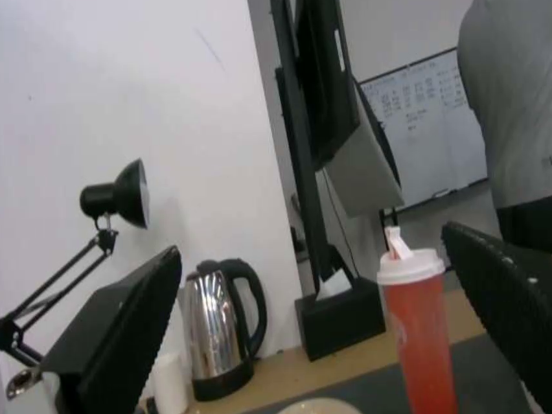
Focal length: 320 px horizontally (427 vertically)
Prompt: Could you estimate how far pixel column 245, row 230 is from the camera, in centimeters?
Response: 87.4 cm

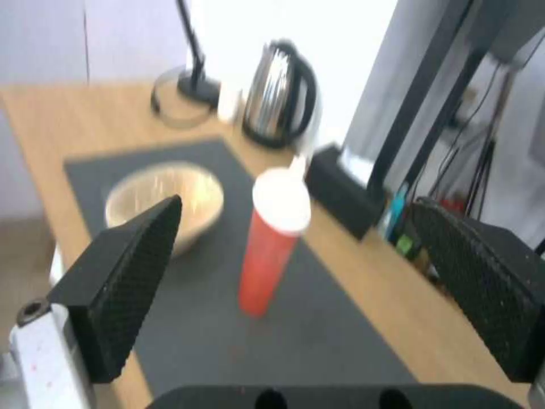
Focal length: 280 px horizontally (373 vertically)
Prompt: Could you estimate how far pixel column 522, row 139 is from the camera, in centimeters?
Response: 218.1 cm

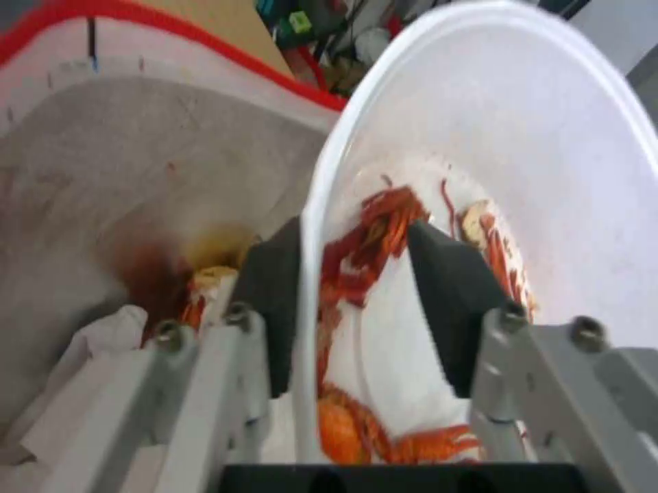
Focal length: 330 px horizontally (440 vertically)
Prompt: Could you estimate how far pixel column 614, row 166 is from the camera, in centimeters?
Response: 18.1 cm

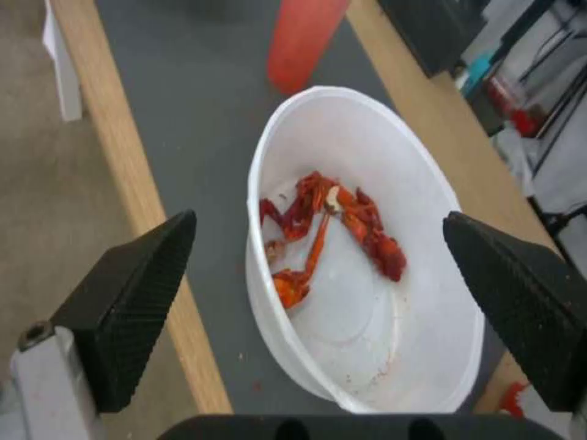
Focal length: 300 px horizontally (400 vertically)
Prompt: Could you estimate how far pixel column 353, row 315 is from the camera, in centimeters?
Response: 31.5 cm

